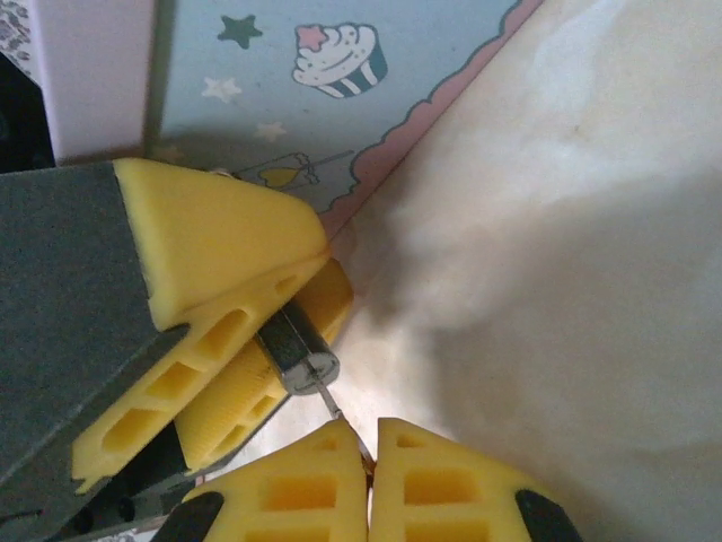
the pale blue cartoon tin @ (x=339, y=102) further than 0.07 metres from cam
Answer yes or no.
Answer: yes
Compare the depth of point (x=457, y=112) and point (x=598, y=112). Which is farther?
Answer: point (x=457, y=112)
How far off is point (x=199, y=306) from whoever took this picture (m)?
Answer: about 0.07 metres
